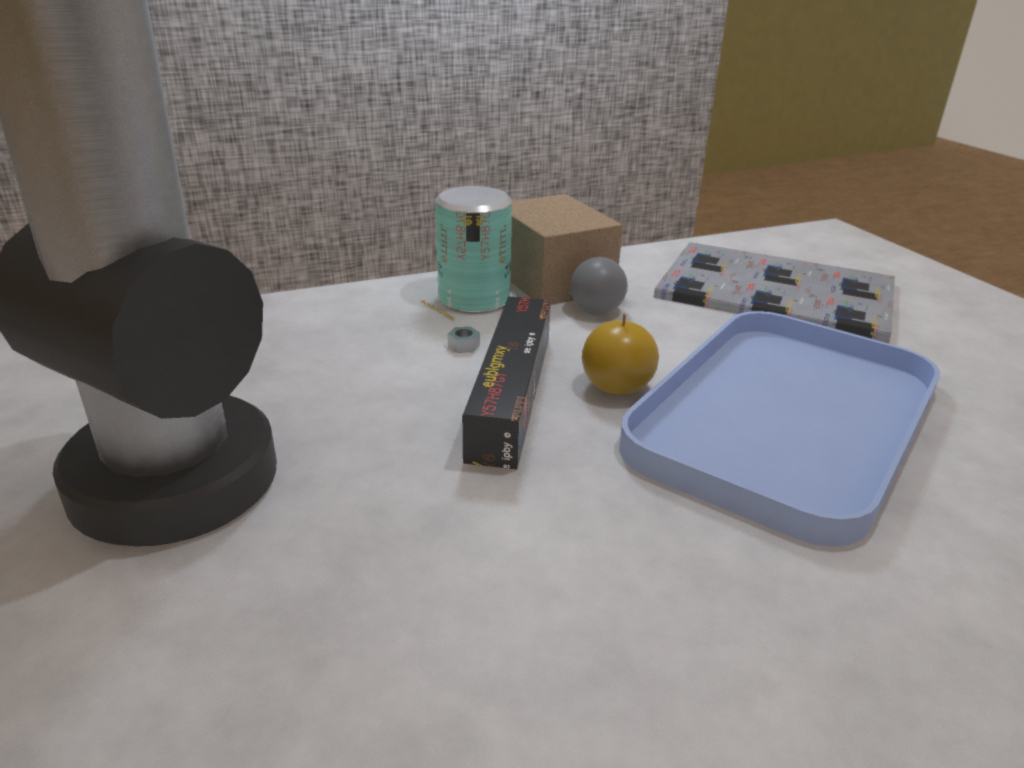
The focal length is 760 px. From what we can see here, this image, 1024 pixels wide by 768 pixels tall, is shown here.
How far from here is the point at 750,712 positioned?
1.229ft

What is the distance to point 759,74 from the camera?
421.2 cm

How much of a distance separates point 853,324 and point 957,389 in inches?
4.53

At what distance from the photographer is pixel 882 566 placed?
1.523 ft

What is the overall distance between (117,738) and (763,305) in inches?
25.57

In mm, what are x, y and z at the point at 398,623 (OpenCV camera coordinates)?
(-63, 132, 418)

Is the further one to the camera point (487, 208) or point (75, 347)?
point (487, 208)

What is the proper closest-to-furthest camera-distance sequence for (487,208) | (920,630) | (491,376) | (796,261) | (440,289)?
(920,630), (491,376), (487,208), (440,289), (796,261)

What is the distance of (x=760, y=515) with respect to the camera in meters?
0.49

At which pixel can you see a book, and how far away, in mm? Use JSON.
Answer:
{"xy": [781, 289], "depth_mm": 802}

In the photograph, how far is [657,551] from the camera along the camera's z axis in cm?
47.1

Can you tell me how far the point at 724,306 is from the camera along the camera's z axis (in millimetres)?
775

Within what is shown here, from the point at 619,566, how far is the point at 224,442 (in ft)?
0.88

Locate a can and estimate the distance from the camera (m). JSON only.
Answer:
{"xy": [473, 248], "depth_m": 0.720}

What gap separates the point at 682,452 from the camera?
1.829 ft

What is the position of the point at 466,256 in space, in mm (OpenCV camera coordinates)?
(-43, -122, 725)

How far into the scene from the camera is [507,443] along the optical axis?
1.735ft

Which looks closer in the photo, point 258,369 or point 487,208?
point 258,369

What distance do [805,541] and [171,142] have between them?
1.460ft
